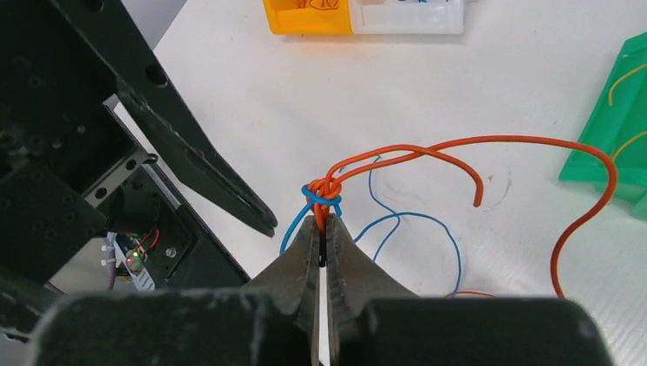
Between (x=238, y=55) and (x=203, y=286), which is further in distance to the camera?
(x=238, y=55)

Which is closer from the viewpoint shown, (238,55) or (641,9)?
(641,9)

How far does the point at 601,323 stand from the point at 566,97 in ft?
0.59

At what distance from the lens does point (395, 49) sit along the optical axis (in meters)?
0.41

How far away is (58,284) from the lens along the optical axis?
0.61 m

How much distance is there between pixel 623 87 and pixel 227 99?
442 millimetres

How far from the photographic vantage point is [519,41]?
34.6cm

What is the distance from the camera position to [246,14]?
0.56 metres

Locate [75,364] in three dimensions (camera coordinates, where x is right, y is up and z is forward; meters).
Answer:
(-0.020, -0.014, 0.030)

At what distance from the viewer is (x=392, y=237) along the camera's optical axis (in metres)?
0.36

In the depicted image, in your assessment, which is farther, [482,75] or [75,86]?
[482,75]

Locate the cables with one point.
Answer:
(324, 195)

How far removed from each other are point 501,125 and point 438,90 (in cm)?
7.3

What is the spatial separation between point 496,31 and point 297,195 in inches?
10.42

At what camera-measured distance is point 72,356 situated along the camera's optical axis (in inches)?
1.19

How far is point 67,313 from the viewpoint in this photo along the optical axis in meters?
0.03

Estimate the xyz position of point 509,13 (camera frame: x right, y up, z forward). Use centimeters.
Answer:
(18.2, 16.6, 35.8)

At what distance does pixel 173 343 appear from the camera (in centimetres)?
3.1
